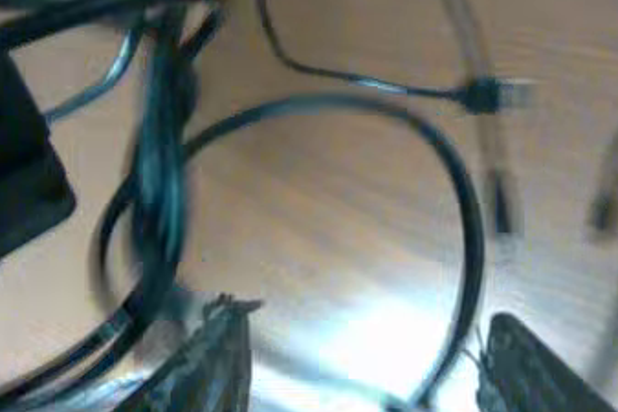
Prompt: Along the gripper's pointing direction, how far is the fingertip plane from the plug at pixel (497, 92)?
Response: 379 mm

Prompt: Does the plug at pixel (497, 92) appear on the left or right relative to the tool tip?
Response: right

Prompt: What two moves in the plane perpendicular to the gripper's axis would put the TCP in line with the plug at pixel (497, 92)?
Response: 99 mm to the right, 109 mm down

